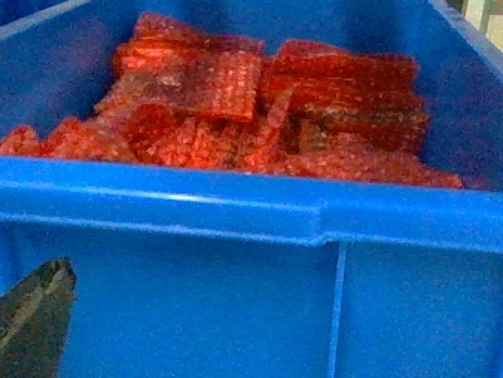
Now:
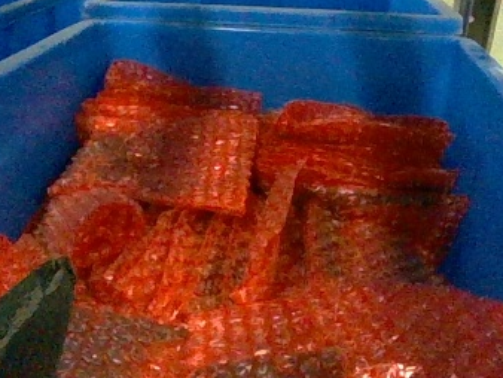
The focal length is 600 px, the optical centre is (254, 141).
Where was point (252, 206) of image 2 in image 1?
[257, 119]
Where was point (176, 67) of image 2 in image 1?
[192, 21]
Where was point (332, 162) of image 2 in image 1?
[320, 87]
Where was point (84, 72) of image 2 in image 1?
[116, 23]
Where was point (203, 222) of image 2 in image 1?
[218, 130]
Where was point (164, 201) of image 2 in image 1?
[188, 111]
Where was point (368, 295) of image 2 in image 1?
[344, 156]
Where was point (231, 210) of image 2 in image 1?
[241, 117]
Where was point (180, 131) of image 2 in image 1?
[199, 66]
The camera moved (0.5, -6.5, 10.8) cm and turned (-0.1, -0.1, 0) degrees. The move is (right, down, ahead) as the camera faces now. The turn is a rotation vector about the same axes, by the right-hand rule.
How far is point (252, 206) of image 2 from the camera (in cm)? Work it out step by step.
In image 1: (257, 119)
Lens distortion: small
Corrected for the turn = (257, 119) rotated by (0.1, 0.1, 0) degrees = (258, 118)
Shift in y = 118 - 206 = -88 px
Pixels from centre = 118 - 141 = -23 px
Depth = (focal length · move down - pixels from centre · move ahead) / shift = (600 · (-6.5) - (-23) · 10.8) / (-88) = (-3900 - (-248.4)) / (-88) = -3651.6 / (-88) = 41.5 cm
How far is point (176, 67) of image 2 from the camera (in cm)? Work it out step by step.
In image 1: (192, 21)
Lens distortion: small
Corrected for the turn = (192, 21) rotated by (0.1, 0.1, 0) degrees = (193, 20)
Shift in y = 20 - 67 = -47 px
Pixels from centre = 20 - 141 = -121 px
Depth = (focal length · move down - pixels from centre · move ahead) / shift = (600 · (-6.5) - (-121) · 10.8) / (-47) = (-3900 - (-1306.8)) / (-47) = -2593.2 / (-47) = 55.2 cm
